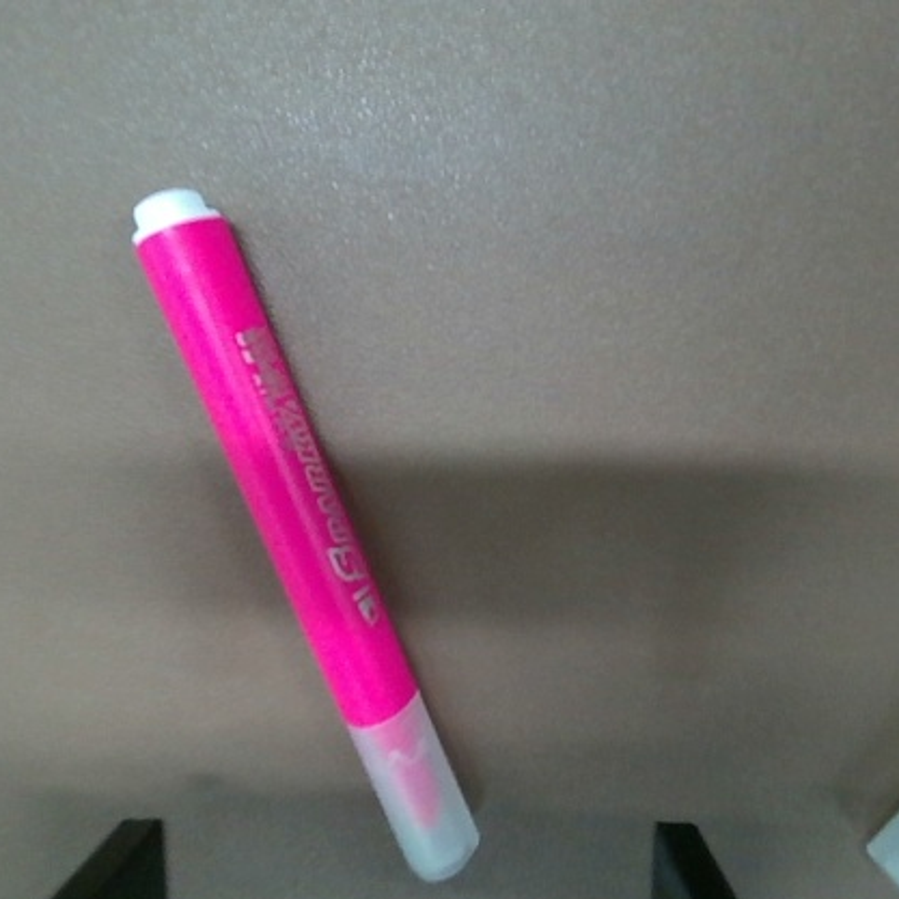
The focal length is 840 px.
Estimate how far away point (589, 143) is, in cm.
13.3
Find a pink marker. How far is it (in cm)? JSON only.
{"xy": [201, 281], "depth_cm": 13.6}
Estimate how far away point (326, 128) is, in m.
0.133
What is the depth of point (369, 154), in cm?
13.4
